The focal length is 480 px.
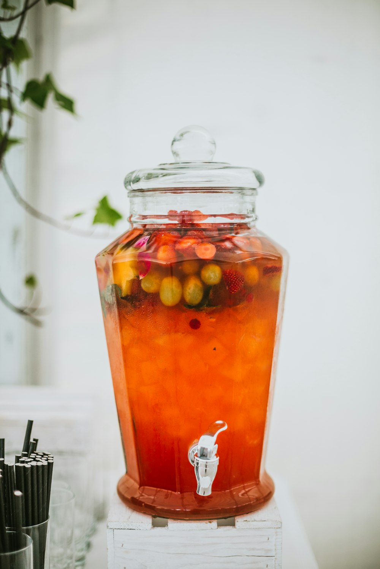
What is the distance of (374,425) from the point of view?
116cm

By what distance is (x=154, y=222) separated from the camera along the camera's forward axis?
70 centimetres

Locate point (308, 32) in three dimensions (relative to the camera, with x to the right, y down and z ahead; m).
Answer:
(0.27, -0.57, 1.09)

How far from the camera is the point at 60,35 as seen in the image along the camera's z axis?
112 centimetres

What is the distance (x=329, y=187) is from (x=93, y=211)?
0.56m

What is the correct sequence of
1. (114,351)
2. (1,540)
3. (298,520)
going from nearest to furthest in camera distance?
(1,540) < (114,351) < (298,520)

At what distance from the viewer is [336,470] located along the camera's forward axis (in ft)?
3.85

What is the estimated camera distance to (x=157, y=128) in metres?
1.12

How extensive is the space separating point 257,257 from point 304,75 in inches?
25.9

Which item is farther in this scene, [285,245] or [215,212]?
[285,245]

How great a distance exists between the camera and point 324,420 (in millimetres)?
1169

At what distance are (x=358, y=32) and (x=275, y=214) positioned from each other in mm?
441

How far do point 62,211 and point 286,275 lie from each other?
0.66 meters

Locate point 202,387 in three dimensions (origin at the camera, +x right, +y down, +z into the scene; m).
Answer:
(0.02, 0.14, 0.64)

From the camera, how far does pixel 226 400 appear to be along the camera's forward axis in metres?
0.65

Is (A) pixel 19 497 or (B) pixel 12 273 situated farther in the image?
(B) pixel 12 273

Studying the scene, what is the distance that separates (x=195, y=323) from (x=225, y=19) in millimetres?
805

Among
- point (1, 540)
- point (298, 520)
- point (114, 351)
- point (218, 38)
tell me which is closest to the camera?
point (1, 540)

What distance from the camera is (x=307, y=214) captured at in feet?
3.69

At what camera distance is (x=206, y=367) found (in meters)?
0.64

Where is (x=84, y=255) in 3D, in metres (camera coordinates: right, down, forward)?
(-0.26, -0.07, 1.18)

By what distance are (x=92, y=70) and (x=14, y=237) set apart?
16.9 inches

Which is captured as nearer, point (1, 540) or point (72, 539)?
point (1, 540)
